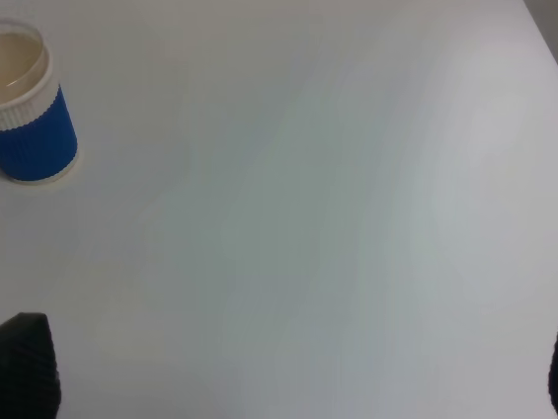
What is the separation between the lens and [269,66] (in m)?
0.518

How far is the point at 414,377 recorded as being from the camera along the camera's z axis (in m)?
0.348

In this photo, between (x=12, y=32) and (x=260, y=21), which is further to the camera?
(x=260, y=21)

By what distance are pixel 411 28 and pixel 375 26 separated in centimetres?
3.2

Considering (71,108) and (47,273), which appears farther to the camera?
(71,108)

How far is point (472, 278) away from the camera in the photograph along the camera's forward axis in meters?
0.387

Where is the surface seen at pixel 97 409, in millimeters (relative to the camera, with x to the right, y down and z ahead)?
(-104, 114, 343)

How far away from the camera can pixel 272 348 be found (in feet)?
1.187

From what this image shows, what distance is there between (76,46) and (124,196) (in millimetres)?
183

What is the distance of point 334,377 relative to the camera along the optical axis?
34.9cm

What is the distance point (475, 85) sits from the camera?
49.6 cm

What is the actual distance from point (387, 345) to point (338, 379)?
38 millimetres

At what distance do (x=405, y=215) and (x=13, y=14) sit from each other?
415 mm

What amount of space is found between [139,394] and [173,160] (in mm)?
181

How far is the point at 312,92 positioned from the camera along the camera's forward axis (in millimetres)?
497

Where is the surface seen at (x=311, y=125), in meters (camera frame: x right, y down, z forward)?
(0.026, -0.066, 0.474)

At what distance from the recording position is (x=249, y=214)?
423mm

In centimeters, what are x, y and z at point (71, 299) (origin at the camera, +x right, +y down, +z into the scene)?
(-13.3, 5.8, 38.6)

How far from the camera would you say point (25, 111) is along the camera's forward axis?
383 mm

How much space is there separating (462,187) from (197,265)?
7.83 inches
